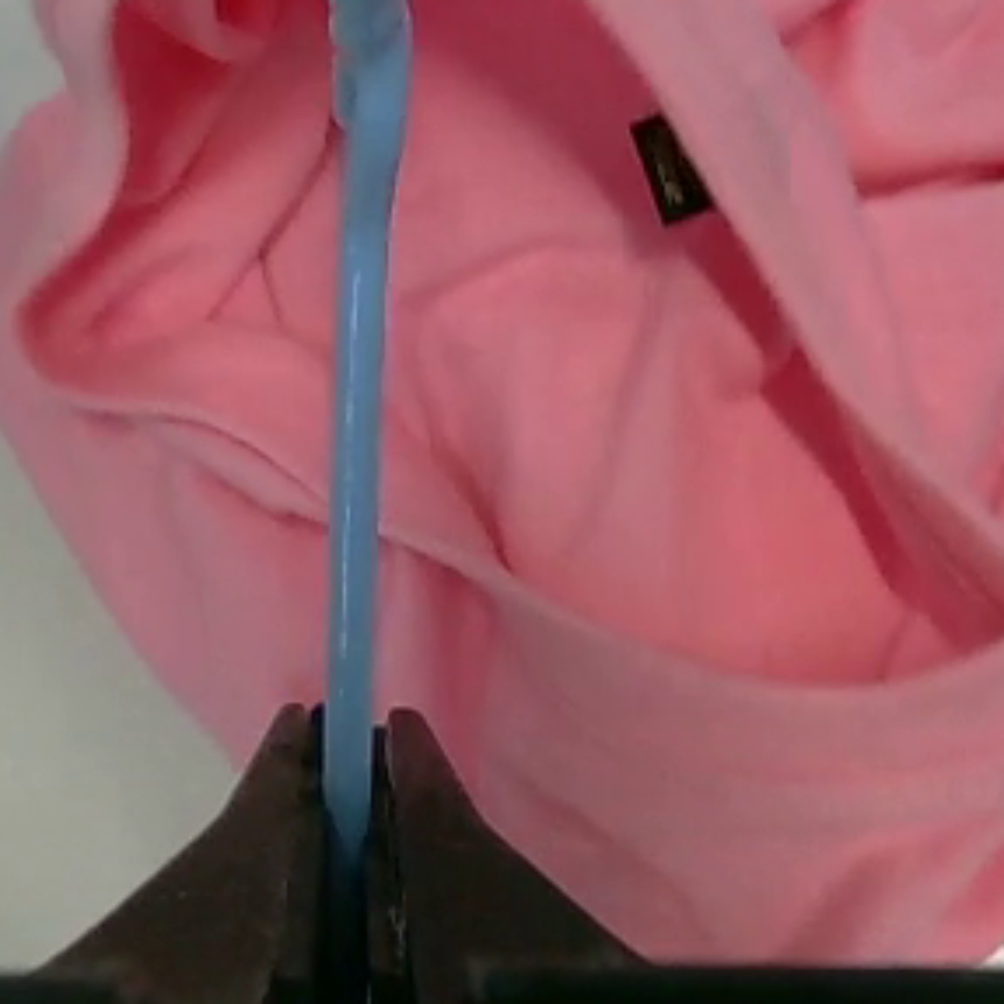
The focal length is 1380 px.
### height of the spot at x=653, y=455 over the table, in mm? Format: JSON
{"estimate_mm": 41}

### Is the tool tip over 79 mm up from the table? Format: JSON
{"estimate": true}

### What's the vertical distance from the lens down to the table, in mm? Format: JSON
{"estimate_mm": 251}

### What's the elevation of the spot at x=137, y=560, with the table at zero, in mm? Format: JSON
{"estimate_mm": 30}

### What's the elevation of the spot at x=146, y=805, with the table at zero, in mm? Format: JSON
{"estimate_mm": 0}

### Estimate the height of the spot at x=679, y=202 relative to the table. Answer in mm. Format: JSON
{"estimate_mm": 53}

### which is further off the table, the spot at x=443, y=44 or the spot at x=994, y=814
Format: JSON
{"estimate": "spot at x=443, y=44"}

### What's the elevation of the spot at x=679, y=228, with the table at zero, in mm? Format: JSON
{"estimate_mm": 44}

